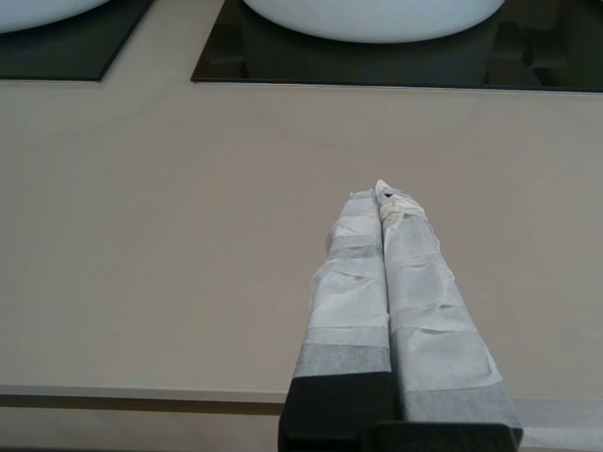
Operator: depth check: the surface at (x=37, y=380) vs the surface at (x=5, y=37), which is farther
Answer in a sentence.
Robot: I'd go with the surface at (x=5, y=37).
Operator: Next: the surface at (x=535, y=138) or the surface at (x=206, y=343), which is closer to the camera? Answer in a sentence.
Robot: That's the surface at (x=206, y=343).
Operator: How much greater is the camera distance to the surface at (x=321, y=26) than to the surface at (x=121, y=364)? Tell me briefly.
Robot: Something like 0.162m.
Operator: Tell me the distance from the viewpoint to the surface at (x=94, y=383). Tell me briefly.
Robot: About 0.224m from the camera.
Operator: I want to know how far the surface at (x=94, y=383) is from the surface at (x=121, y=364). Tell me briefly.
Robot: Around 0.014m.
